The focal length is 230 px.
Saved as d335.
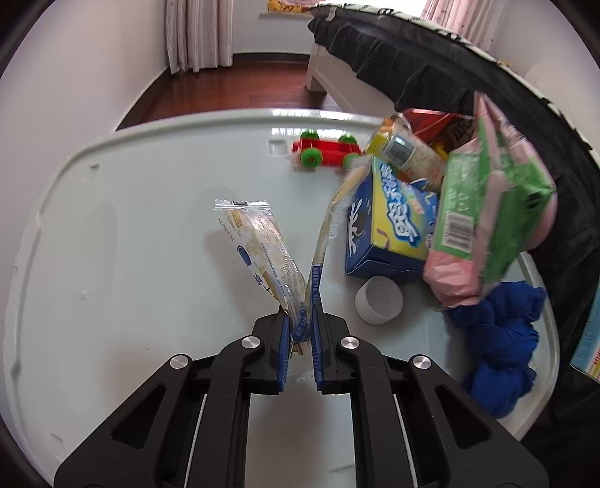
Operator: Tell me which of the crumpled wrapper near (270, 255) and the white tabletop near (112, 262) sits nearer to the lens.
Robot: The crumpled wrapper
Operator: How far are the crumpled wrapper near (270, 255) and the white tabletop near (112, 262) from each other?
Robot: 13.4 cm
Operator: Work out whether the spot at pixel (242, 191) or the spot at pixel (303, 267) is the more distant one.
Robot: The spot at pixel (242, 191)
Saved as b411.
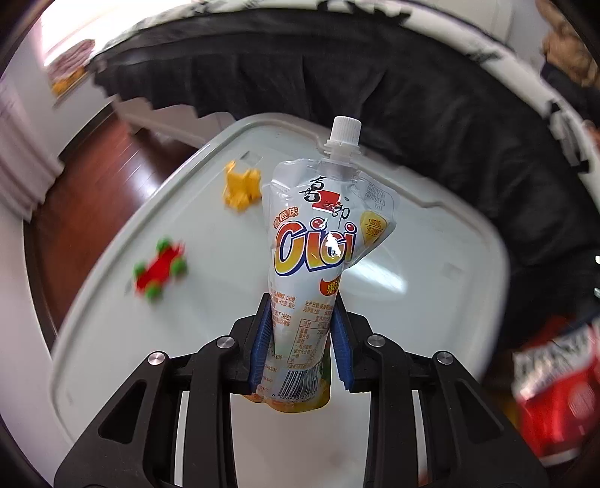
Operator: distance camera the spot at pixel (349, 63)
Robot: 20.3 cm
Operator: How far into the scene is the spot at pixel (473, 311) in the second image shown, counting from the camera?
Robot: 19.1 cm
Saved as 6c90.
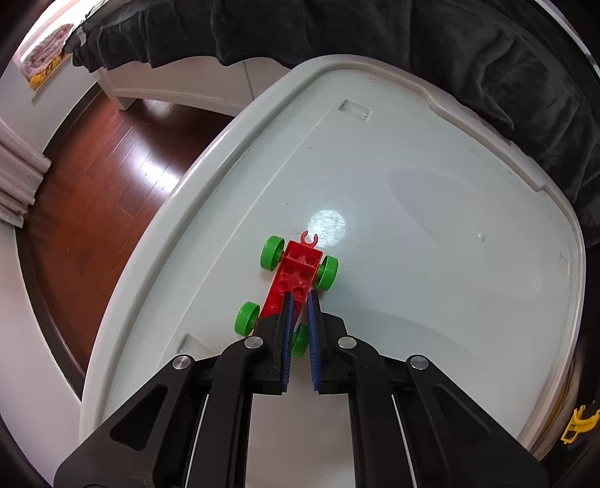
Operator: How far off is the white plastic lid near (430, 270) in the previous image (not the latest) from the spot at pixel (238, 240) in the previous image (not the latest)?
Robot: 20.5 cm
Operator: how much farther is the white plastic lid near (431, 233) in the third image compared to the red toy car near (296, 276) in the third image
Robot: 2.2 cm
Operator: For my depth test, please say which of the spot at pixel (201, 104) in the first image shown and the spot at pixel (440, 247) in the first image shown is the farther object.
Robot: The spot at pixel (201, 104) in the first image shown
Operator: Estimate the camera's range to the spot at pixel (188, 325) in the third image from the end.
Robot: 12.3 cm
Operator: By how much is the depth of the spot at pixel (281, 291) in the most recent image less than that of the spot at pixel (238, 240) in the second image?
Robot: 11.4 cm
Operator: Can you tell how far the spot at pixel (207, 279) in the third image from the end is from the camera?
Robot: 14.1 cm
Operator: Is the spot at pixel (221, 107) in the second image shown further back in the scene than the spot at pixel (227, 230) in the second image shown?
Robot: Yes
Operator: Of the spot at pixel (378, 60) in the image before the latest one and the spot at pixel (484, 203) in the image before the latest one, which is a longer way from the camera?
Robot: The spot at pixel (484, 203) in the image before the latest one
